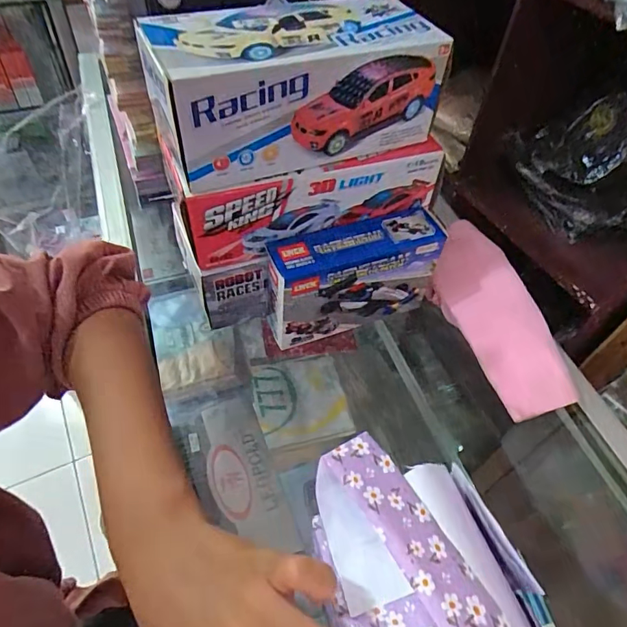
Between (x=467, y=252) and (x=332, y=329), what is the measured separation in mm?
162

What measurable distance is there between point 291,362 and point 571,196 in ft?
1.762

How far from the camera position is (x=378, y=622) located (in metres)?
0.212

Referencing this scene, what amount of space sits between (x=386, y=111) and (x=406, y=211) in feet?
0.299

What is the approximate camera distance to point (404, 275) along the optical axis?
401 mm

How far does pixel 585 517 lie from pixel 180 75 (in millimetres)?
878

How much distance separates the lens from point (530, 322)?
410 millimetres

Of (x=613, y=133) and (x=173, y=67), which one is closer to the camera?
(x=173, y=67)

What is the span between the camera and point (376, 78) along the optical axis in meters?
0.308

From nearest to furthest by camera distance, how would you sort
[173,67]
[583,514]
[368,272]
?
[173,67], [368,272], [583,514]

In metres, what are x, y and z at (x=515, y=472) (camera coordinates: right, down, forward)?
(0.382, 0.300, 0.871)

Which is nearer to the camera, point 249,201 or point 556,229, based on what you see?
point 249,201

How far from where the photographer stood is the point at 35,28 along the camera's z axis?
77.3cm

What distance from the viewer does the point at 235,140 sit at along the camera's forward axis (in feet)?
0.962

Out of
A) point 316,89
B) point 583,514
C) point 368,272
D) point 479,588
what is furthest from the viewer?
point 583,514

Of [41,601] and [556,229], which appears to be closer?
[41,601]

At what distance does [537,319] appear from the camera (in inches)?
16.12

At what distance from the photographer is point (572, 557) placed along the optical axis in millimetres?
781

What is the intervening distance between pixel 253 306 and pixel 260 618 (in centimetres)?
25.9

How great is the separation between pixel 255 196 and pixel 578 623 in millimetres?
859

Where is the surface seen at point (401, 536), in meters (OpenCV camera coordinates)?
(0.040, 0.100, 0.208)

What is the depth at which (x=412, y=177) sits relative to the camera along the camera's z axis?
1.233 ft

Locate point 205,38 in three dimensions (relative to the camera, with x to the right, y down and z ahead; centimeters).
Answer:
(-6.3, -16.2, 27.7)
